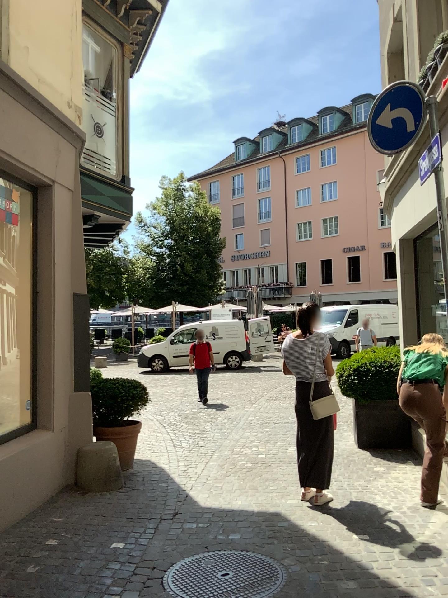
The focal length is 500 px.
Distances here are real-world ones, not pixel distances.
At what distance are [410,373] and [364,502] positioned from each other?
3.61 feet

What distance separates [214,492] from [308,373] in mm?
1368

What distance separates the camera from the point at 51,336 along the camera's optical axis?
181 inches

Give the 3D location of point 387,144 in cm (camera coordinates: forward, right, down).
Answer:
(400, 131, -123)

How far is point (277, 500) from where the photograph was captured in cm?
421

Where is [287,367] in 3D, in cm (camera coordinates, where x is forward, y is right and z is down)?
(438, 55, 61)

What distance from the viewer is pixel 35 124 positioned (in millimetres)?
4293

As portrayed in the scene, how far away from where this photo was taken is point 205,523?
12.2ft

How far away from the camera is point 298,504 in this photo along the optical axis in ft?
13.4

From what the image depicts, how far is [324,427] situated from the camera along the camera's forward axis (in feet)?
13.9

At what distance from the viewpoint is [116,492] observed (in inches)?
177

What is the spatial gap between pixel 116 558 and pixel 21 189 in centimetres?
311

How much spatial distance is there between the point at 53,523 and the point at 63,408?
1.10 metres

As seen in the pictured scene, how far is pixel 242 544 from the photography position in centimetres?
332

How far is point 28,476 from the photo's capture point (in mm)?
4004

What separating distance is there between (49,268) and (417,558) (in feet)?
12.2

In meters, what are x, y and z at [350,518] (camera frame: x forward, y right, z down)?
(3.69, 0.93, 1.64)

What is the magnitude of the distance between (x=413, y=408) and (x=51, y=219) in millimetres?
3567
